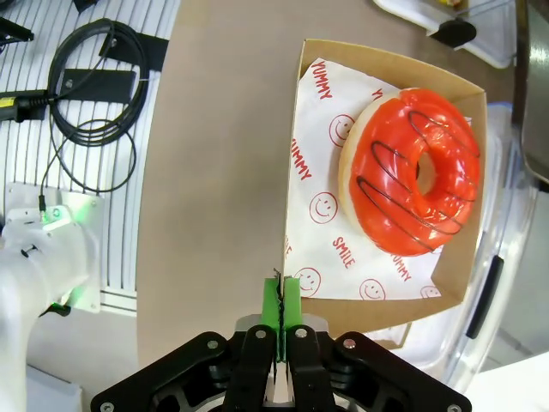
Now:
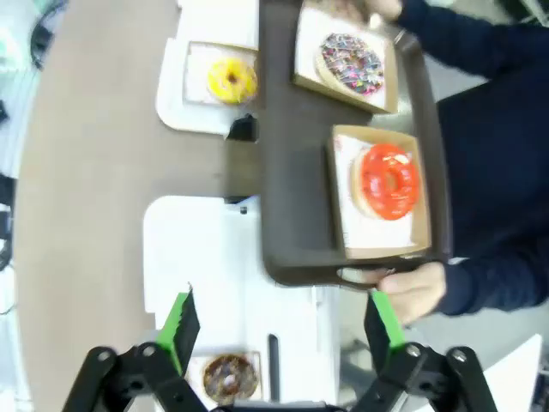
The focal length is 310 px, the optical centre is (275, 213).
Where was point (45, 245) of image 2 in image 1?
[204, 108]
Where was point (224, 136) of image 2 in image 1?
[429, 31]
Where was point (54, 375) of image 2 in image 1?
[181, 271]
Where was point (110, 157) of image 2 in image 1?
[303, 19]
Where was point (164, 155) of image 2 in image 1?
[366, 33]
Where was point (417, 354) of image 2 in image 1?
on the gripper
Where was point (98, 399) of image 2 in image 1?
on the gripper
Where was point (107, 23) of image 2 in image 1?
out of view
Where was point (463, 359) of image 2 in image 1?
on the gripper
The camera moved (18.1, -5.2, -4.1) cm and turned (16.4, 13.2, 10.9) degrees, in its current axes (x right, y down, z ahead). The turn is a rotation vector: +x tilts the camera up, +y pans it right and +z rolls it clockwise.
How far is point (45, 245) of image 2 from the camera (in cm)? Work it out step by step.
In image 1: (204, 108)
Lens distortion: too large to triangulate
Depth ~ 40.1 cm
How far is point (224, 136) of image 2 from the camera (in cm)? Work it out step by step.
In image 1: (429, 31)
Lens distortion: too large to triangulate
Depth ~ 52.1 cm
